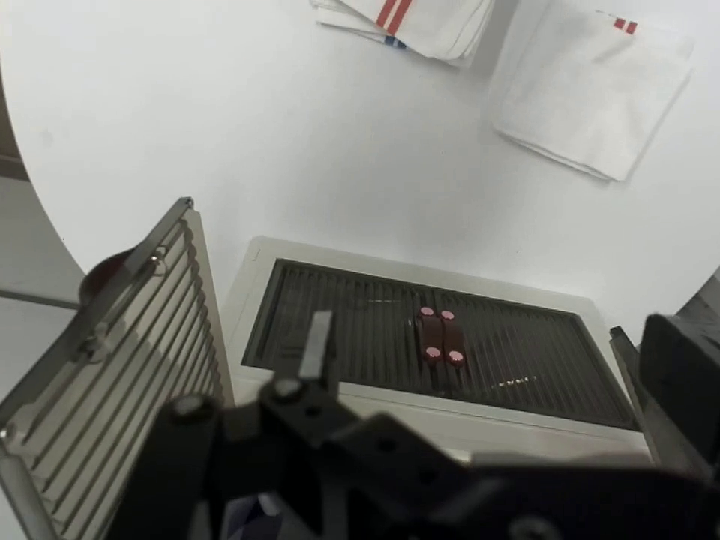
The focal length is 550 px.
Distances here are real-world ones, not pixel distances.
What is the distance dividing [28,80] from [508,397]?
0.62 meters

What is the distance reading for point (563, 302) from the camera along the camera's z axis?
707mm

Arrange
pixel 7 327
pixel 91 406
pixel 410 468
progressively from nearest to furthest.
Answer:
pixel 410 468, pixel 91 406, pixel 7 327

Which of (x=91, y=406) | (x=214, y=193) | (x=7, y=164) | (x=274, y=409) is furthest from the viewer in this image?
(x=7, y=164)

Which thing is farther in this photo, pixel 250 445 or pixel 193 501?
pixel 250 445

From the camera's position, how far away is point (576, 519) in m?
0.08

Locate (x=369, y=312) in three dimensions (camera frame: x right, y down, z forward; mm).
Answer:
(11, 48, 623)

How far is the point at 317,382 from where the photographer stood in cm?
12.3

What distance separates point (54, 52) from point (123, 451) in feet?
1.70

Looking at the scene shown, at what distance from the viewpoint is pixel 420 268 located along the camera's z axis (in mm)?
715

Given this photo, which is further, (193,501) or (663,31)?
(663,31)

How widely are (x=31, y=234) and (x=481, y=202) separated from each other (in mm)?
897

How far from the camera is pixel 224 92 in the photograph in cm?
62.5

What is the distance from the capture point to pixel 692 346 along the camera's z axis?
13.2 centimetres

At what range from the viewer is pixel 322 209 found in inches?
27.06

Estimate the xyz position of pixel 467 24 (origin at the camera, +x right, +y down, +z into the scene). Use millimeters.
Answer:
(110, -250, 556)

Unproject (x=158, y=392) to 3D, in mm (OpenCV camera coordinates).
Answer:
(-113, 69, 316)

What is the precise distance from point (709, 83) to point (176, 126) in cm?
59.5

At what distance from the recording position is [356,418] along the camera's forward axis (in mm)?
104

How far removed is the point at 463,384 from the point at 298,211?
301 millimetres

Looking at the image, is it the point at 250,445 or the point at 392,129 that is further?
the point at 392,129

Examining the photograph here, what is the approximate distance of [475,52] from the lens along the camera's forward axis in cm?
58.4

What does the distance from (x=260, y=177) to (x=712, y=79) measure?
20.35 inches
